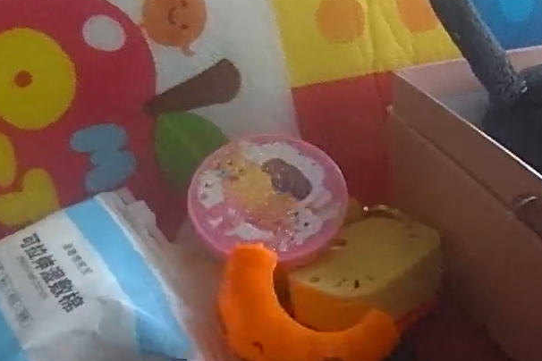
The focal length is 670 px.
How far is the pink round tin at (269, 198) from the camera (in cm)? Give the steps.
Real span ~ 5.6 cm
Opposite edges: (188, 188), (348, 208)
Apparent span = sqrt((348 - 188)**2 + (208 - 188)**2) = 161 px
Distance = focal length * real span / apparent span = 670 * 5.6 / 161 = 23.3 cm
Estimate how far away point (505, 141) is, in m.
0.24
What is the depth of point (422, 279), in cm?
21.9
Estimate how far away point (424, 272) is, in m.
0.22
